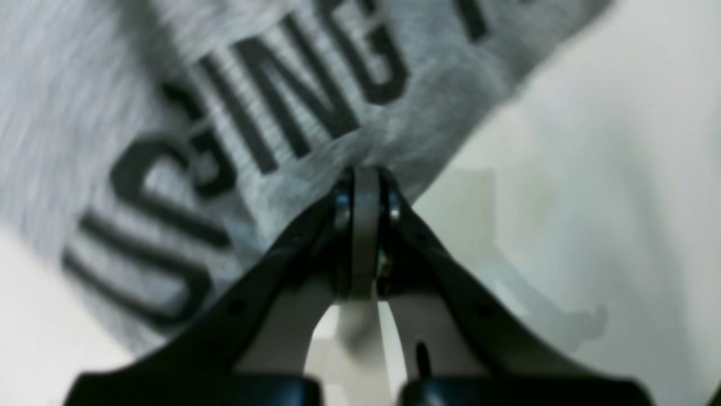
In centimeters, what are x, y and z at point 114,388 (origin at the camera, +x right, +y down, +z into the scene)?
(-3.3, 2.3, 3.9)

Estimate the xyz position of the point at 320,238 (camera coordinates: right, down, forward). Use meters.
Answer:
(-0.013, 0.009, 0.088)

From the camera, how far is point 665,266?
152 millimetres

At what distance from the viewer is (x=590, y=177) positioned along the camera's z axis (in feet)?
0.468

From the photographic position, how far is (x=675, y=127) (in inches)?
5.84

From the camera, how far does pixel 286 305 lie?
7.1 centimetres

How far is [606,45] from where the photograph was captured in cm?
14.1

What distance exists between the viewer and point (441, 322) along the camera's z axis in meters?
0.067

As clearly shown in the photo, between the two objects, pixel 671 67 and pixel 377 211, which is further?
pixel 671 67

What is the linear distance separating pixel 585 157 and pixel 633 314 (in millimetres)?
85

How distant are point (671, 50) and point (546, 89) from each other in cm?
7.1

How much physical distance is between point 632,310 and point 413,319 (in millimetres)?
141

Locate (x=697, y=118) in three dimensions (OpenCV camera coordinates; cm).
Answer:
(16.6, -4.4, 15.0)

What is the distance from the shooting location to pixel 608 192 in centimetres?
14.4

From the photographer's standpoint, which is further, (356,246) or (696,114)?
(696,114)

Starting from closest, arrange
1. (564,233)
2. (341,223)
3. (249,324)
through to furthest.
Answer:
(249,324) → (341,223) → (564,233)

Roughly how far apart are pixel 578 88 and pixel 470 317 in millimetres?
135

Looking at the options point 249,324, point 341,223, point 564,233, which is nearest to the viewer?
point 249,324

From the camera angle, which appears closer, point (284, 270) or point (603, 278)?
point (284, 270)

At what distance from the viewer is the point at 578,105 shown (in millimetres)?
141

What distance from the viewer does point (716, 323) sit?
16.0 centimetres

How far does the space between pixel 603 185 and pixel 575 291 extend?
0.173 ft
